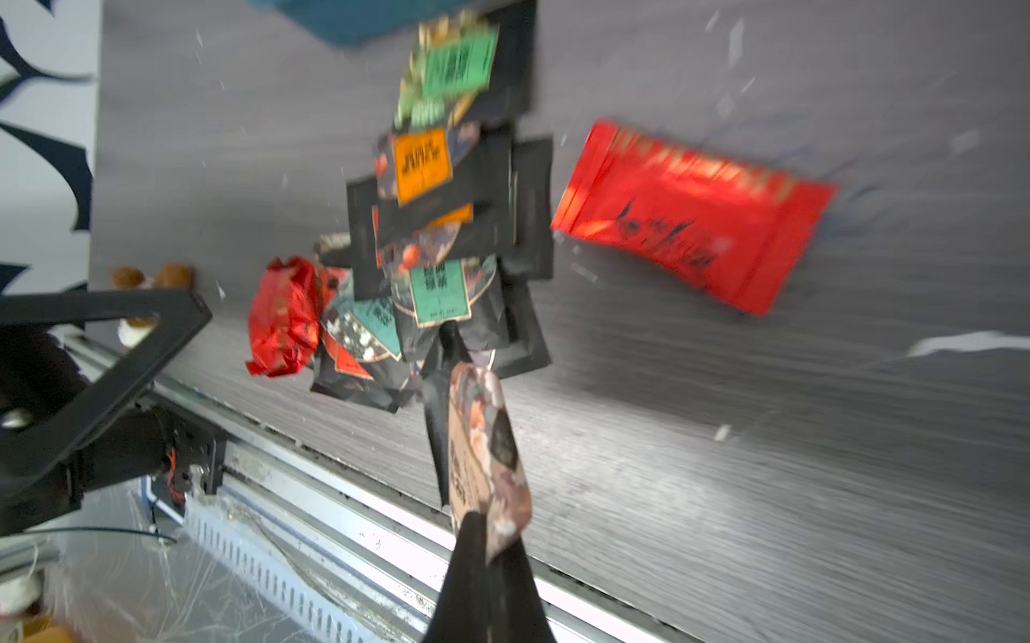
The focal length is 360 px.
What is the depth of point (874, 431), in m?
0.147
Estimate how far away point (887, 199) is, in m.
0.144
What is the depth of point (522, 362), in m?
0.212
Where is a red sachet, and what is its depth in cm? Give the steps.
Location: (716, 217)
Endpoints: (580, 158), (801, 254)
Apparent size = sqrt((801 - 580)^2 + (254 - 158)^2) = 241 px
Real size ≈ 10.4 cm
Depth = focal length * real size / apparent size = 360 * 10.4 / 241 = 15.5 cm
